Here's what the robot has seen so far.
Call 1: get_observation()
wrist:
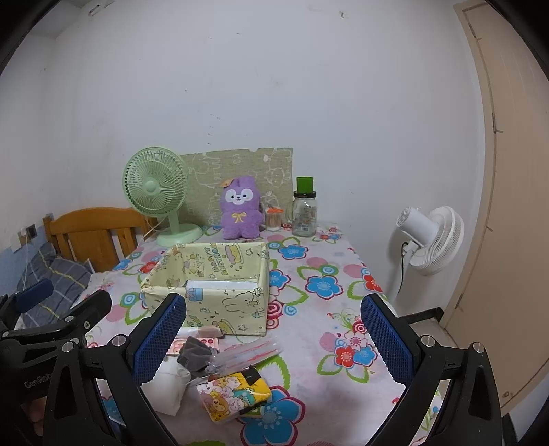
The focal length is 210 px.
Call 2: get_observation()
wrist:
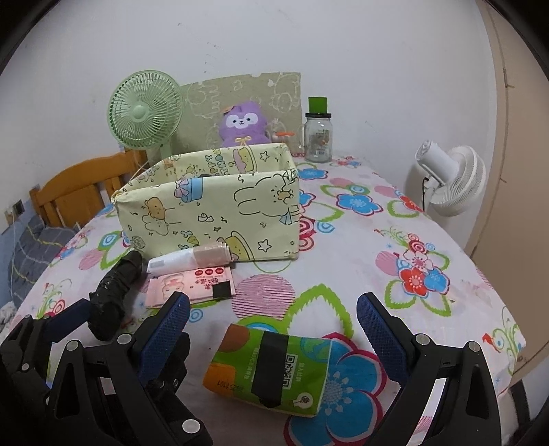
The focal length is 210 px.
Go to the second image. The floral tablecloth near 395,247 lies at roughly 23 cm from the camera.
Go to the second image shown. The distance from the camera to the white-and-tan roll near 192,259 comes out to 20 cm.
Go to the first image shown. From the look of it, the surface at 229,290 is 27 cm from the camera.
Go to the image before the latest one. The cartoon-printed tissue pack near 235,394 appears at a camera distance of 17 cm.
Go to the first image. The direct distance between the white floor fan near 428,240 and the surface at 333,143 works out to 50 cm.
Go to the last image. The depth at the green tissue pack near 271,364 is 11 cm.
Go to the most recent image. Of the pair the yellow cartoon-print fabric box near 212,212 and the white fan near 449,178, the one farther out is the white fan.
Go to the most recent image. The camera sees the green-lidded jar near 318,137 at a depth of 52 cm.
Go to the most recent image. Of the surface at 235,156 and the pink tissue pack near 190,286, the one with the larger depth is the surface at 235,156.
